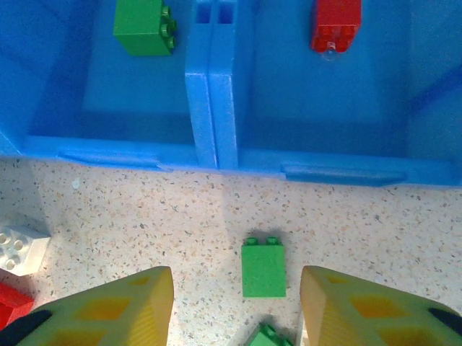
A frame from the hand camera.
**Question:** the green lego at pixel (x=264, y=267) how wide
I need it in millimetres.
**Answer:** About 32 millimetres across.

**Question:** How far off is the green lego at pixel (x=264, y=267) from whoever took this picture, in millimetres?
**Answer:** 207 millimetres or so.

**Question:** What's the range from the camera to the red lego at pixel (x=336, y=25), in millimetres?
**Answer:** 201 millimetres.

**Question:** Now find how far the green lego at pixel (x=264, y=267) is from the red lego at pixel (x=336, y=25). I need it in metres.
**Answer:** I'd say 0.183 metres.

